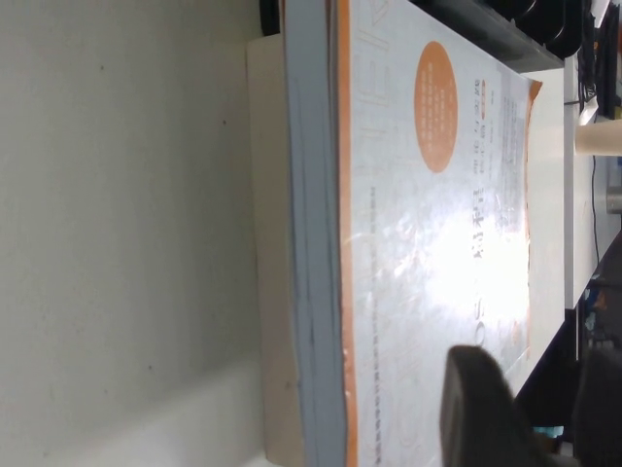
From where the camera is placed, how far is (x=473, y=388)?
0.093 metres

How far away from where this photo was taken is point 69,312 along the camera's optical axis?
0.661 feet

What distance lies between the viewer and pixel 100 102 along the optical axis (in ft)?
0.703

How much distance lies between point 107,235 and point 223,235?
6.2 centimetres

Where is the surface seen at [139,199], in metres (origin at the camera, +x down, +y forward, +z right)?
(-0.016, 0.227, -0.065)

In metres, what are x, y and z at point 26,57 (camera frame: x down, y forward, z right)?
(-0.059, 0.191, -0.090)

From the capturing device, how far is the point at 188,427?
0.245 meters

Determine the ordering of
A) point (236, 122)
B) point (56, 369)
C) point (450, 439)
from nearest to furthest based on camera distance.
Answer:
point (450, 439)
point (56, 369)
point (236, 122)

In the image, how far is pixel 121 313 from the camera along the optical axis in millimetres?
219

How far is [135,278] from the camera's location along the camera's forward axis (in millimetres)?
225

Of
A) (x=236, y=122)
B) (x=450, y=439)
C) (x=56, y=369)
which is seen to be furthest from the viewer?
(x=236, y=122)

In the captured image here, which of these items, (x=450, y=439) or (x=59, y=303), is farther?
(x=59, y=303)

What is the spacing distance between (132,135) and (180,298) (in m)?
0.068

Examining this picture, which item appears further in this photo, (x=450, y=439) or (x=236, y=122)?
(x=236, y=122)

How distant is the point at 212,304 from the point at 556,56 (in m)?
0.269

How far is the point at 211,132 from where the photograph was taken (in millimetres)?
261

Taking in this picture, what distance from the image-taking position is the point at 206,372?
0.836 feet

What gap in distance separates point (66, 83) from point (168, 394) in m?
0.124

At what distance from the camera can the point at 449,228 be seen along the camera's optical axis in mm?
293

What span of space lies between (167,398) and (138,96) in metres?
0.120

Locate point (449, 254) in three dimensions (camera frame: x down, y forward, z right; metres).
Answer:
(0.006, 0.293, 0.071)

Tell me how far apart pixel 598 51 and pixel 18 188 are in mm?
1349

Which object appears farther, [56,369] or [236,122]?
[236,122]
